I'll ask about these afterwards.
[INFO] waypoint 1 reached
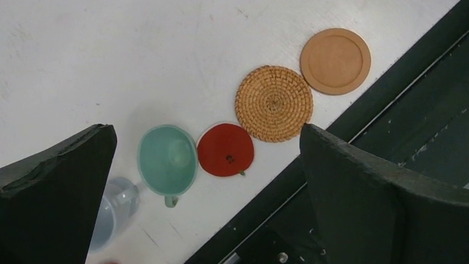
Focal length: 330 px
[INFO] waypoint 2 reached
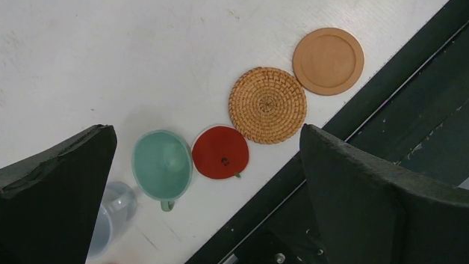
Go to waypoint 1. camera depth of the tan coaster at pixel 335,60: 17.2 inches.
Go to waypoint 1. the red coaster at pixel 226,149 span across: 3.3 inches.
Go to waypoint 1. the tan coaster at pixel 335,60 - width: 3.6 inches.
